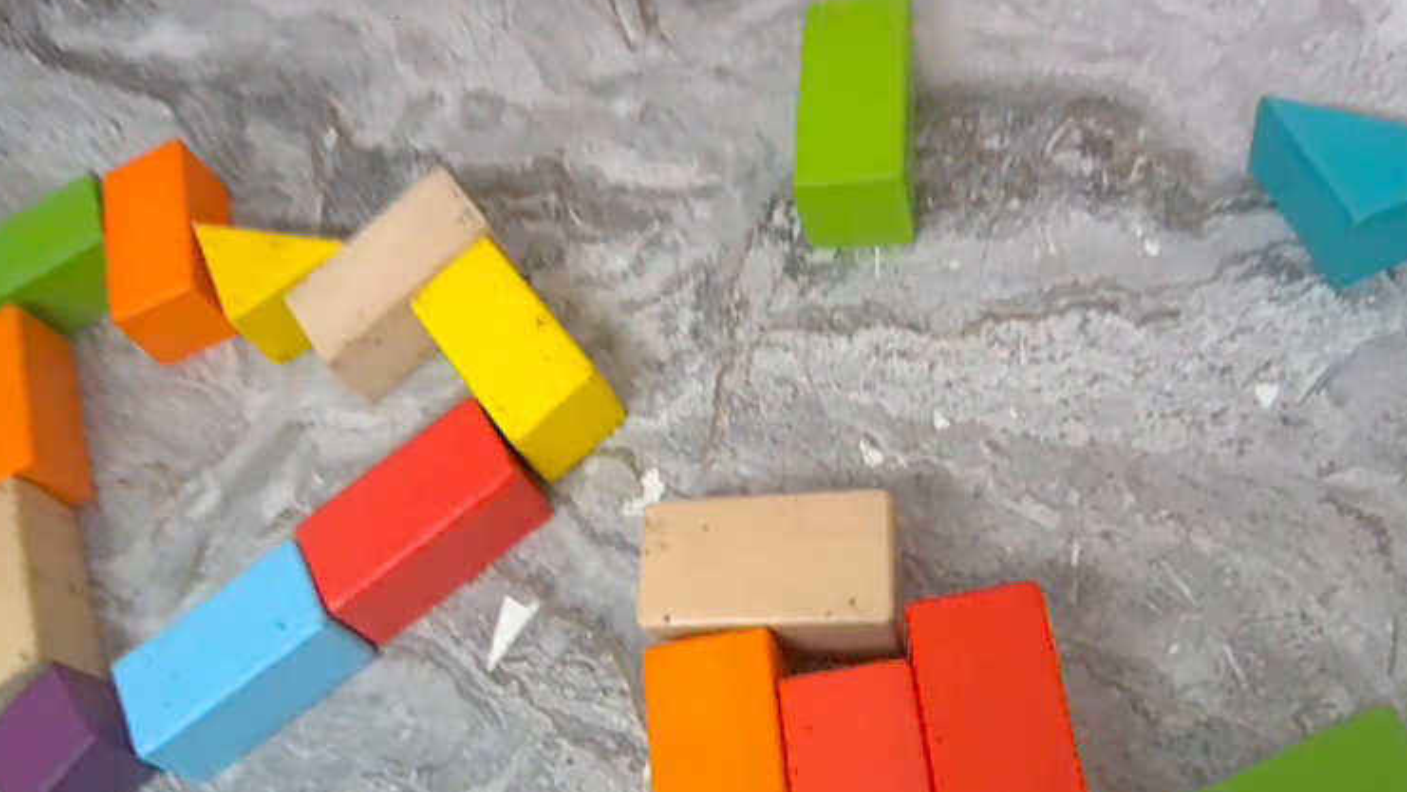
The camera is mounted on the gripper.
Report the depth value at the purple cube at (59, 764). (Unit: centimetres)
32.8 cm or so.
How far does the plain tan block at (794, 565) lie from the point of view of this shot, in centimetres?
It's roughly 29.3 cm from the lens.
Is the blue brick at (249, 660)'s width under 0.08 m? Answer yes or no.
yes
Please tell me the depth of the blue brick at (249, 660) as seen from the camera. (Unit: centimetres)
About 32.6 cm from the camera.
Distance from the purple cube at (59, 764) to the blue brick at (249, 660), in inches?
It's about 2.2 in.
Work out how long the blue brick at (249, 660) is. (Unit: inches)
Around 2.3 in long.
